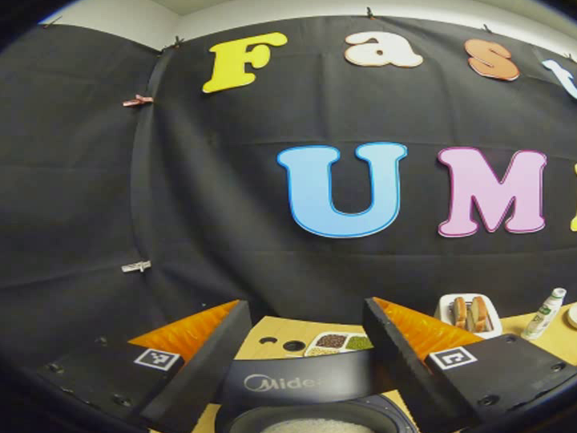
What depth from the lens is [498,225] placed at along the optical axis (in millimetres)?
516

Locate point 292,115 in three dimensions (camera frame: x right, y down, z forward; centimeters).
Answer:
(0.8, -31.2, 64.4)

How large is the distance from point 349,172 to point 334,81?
29.7cm

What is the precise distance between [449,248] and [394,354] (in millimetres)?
621

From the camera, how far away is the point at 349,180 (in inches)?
24.90

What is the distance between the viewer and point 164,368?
0.216ft

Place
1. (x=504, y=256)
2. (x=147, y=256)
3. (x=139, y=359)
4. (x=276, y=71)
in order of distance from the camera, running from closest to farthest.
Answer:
(x=139, y=359)
(x=504, y=256)
(x=276, y=71)
(x=147, y=256)

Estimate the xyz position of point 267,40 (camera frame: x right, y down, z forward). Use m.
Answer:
(-0.081, -0.630, 0.627)

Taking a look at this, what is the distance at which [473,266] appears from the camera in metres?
0.55

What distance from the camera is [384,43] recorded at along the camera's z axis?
544 mm

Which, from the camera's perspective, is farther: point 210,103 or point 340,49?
point 210,103

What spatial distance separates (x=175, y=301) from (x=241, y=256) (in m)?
0.39

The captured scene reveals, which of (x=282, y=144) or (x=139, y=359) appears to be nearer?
(x=139, y=359)

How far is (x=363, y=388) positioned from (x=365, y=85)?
0.72 m

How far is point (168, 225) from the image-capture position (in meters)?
0.79

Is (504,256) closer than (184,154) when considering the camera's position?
Yes

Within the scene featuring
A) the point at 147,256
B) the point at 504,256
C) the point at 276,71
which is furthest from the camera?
the point at 147,256

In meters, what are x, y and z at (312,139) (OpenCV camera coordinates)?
(0.063, -0.229, 0.642)

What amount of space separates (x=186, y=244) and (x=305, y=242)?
397mm

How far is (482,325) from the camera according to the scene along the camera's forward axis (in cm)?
33.7

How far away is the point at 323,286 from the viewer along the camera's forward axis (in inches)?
27.11

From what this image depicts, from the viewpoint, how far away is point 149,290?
85.2 centimetres

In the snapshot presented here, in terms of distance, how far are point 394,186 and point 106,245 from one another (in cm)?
91.4
